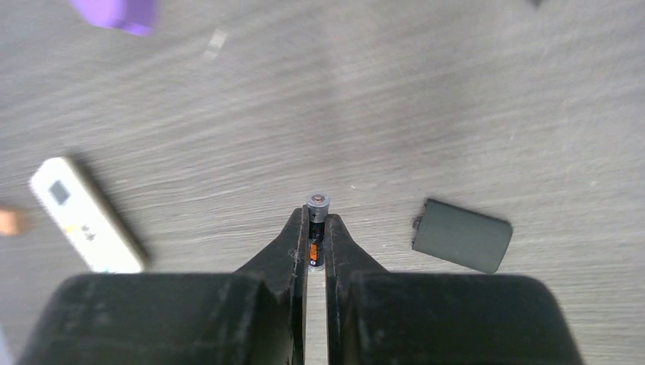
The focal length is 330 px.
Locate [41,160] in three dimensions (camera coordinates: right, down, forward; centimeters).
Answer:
(-28.8, -2.4, 33.1)

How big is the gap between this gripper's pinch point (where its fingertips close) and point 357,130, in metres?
0.10

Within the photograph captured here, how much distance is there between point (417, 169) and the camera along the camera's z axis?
0.732 ft

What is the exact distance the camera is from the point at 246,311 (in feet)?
0.12

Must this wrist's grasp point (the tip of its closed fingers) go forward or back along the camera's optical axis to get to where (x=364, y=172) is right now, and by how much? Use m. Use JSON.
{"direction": "forward", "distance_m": 0.085}

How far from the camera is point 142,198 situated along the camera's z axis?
30.2 centimetres

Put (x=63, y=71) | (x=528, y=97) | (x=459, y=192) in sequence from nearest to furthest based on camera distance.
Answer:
(x=528, y=97), (x=459, y=192), (x=63, y=71)

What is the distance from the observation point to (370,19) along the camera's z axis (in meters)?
0.21

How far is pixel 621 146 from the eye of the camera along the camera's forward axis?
0.19 m

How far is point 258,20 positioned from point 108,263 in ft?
0.84

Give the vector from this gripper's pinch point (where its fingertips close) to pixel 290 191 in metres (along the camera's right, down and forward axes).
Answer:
(-0.023, -0.011, 0.106)

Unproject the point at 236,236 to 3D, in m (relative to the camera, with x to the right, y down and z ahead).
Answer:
(-0.075, 0.045, 0.281)

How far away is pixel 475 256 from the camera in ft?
0.72

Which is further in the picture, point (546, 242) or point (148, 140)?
point (148, 140)

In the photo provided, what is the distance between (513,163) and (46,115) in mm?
406

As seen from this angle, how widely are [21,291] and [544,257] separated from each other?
54.7 cm

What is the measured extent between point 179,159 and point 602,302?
324 mm

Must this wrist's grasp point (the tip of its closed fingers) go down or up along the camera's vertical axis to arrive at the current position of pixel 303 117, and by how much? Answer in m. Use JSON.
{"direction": "up", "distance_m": 0.065}

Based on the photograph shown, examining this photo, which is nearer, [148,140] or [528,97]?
[528,97]

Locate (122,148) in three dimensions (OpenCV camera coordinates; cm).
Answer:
(-18.3, -3.2, 29.6)

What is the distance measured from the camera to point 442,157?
21.6 centimetres

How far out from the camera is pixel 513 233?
0.21m

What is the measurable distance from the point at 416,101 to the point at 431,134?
24mm

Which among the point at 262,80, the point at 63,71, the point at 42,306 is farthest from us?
the point at 42,306

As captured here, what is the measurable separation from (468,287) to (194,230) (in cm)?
29.2

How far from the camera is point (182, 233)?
298 millimetres

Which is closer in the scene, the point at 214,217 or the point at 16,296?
the point at 214,217
